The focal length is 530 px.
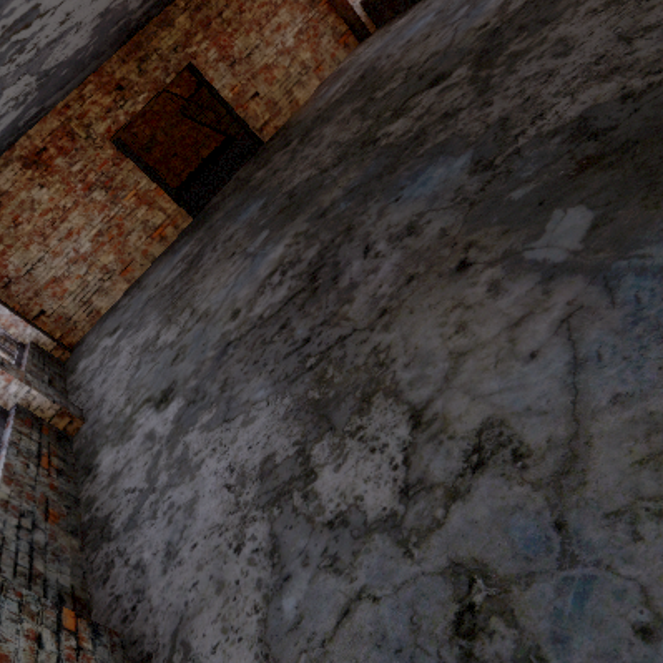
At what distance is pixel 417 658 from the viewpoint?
1715mm

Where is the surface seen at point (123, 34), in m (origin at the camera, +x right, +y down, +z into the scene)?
(-3.73, -5.41, 9.59)

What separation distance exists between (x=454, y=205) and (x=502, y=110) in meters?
1.14

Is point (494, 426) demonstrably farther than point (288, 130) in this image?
No

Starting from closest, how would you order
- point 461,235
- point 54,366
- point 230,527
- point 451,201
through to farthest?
point 230,527 → point 461,235 → point 451,201 → point 54,366

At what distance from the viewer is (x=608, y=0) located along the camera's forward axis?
407cm

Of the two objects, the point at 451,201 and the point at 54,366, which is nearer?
the point at 451,201

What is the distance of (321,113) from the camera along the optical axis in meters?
9.59

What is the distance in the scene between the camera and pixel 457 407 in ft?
7.56

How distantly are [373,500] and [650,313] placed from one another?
1334mm

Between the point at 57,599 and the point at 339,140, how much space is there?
6.01 metres

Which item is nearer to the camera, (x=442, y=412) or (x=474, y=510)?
(x=474, y=510)

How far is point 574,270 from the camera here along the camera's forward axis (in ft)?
7.72

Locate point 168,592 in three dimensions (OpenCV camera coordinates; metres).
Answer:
(-0.85, 1.37, 2.92)

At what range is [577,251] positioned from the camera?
2415mm

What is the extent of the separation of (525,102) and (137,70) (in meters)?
9.30

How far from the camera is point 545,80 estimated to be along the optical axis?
12.8 ft

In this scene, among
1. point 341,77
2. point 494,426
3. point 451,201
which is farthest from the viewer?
point 341,77

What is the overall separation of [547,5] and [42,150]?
9120mm

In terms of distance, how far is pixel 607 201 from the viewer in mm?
2496

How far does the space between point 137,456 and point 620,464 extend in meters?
3.87

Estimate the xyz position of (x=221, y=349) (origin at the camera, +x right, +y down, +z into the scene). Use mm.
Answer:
(-970, 150, 4845)

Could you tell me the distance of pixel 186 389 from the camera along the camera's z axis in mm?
4777
